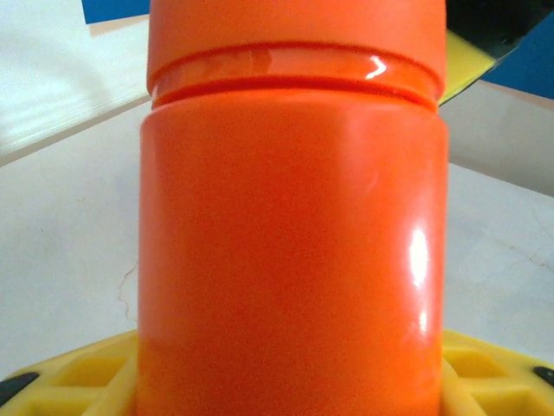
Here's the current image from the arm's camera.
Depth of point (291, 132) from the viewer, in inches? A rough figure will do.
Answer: Roughly 2 inches
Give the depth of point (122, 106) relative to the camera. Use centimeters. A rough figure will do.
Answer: Roughly 56 centimeters
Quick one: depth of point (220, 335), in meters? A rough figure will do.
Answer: Roughly 0.05 meters
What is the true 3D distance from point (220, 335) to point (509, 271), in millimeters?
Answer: Roughly 443 millimeters
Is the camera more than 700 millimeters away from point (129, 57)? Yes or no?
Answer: No
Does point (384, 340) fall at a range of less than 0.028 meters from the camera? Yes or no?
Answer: No
